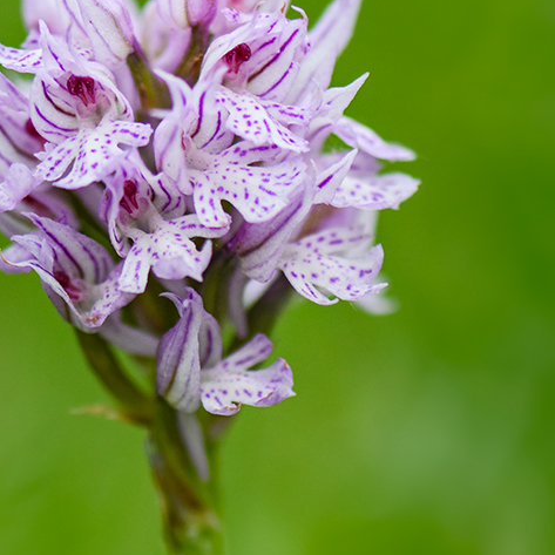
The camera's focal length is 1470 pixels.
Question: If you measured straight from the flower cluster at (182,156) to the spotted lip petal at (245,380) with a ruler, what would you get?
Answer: 19 millimetres

